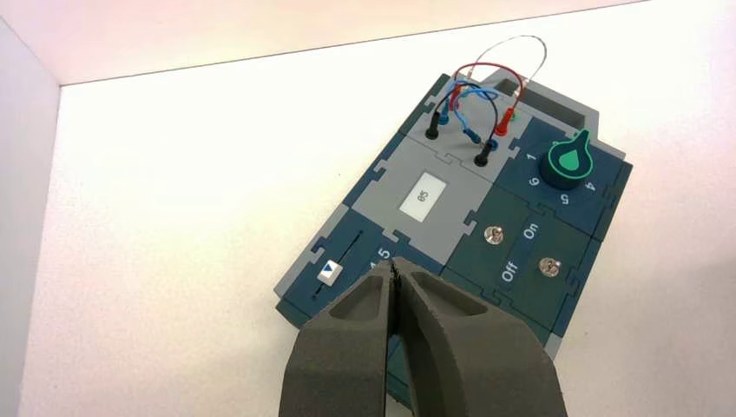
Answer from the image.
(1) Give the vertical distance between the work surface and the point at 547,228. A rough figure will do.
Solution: 8 cm
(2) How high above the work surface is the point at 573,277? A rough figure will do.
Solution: 8 cm
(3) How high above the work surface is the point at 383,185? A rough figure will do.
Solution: 8 cm
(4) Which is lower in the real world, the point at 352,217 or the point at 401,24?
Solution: The point at 401,24
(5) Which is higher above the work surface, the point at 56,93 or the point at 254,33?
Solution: The point at 254,33
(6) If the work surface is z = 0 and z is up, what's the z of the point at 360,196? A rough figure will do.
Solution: 8 cm
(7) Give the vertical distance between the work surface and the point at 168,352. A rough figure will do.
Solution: 0 cm
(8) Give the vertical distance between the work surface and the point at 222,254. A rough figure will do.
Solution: 0 cm
